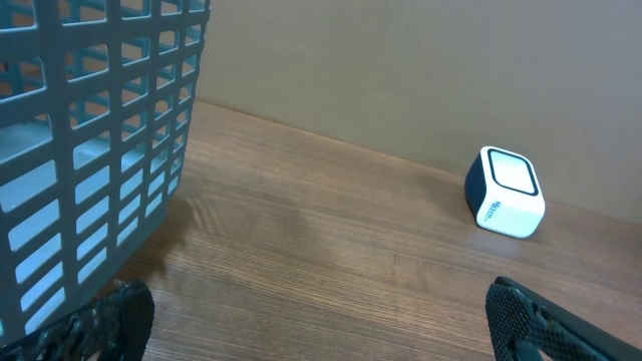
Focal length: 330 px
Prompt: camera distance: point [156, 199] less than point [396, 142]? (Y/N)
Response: Y

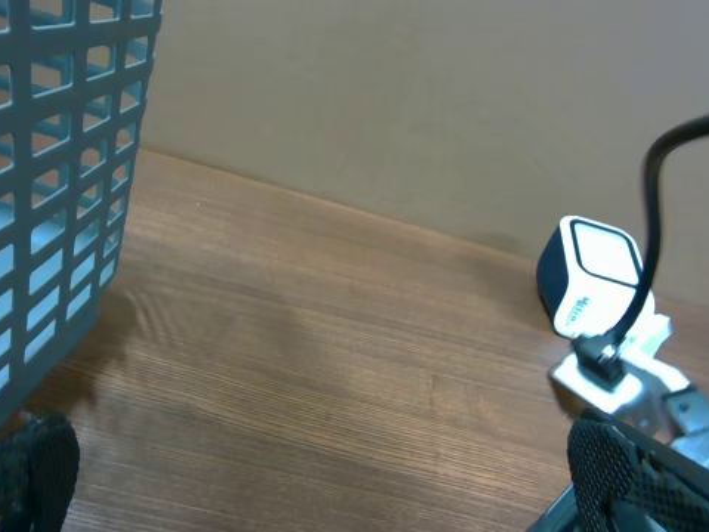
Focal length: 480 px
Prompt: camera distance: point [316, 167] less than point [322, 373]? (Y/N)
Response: N

